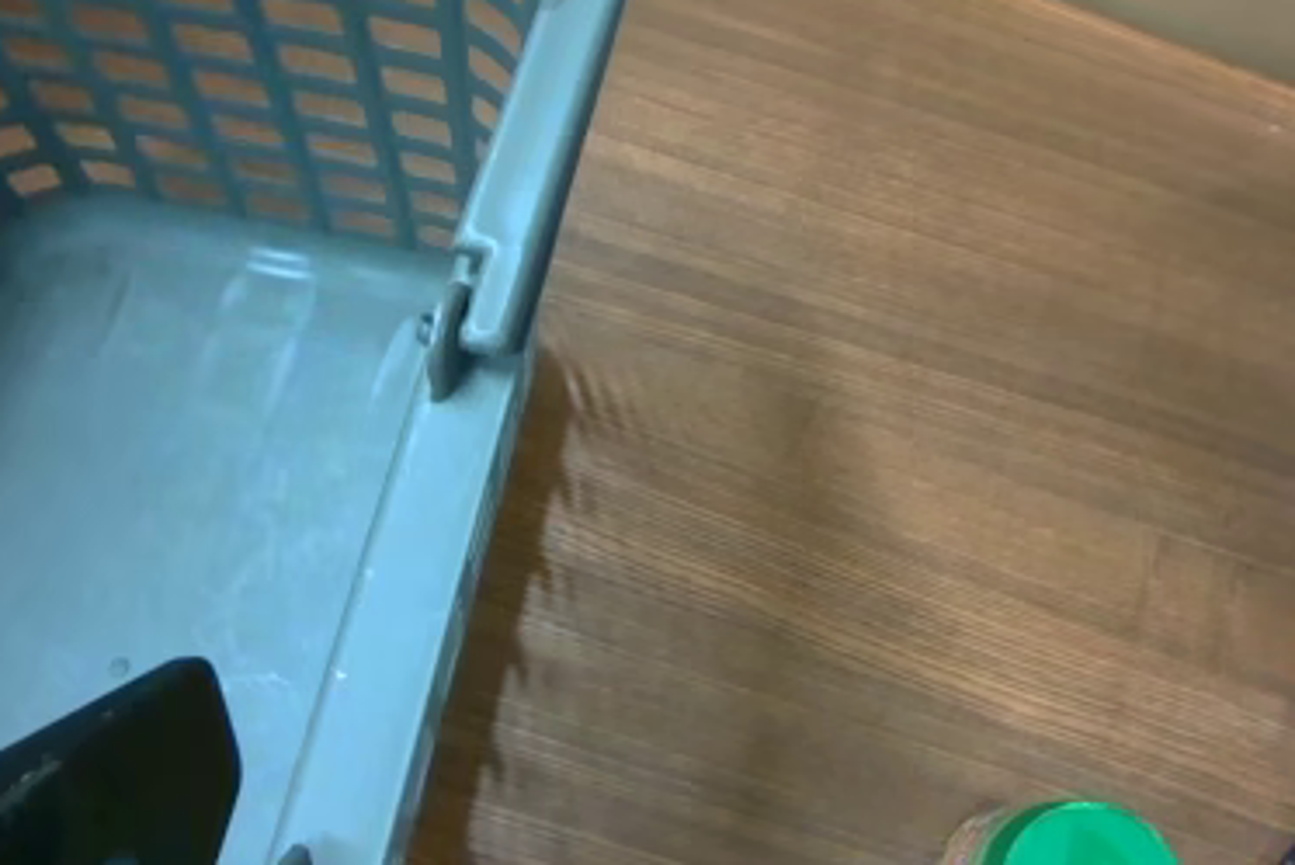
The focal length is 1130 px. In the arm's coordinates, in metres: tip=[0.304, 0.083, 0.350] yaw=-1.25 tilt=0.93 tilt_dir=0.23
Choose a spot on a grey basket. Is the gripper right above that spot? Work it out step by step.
Grey basket: pixel (564, 8)
Where the gripper would land: (672, 845)
Gap right in the picture ≈ -0.038 m
Gap up in the picture ≈ 0.140 m
Picture right, in the arm's axes = (cos(yaw), sin(yaw)) = (cos(-1.25), sin(-1.25)) = (0.315, -0.949)
Picture up, in the arm's axes = (-sin(yaw), cos(yaw)) = (0.949, 0.315)
Move = gap right × picture right + gap up × picture up = -0.038 × (0.315, -0.949) + 0.140 × (0.949, 0.315) = (0.121, 0.080) m
Goal = tip + move = (0.304, 0.083) + (0.121, 0.080) = (0.425, 0.163) m
Distance to move = √(0.121² + 0.080²) = 0.145 m
Lined up (within 0.02 m)? 0.145 ≥ 0.02, so no
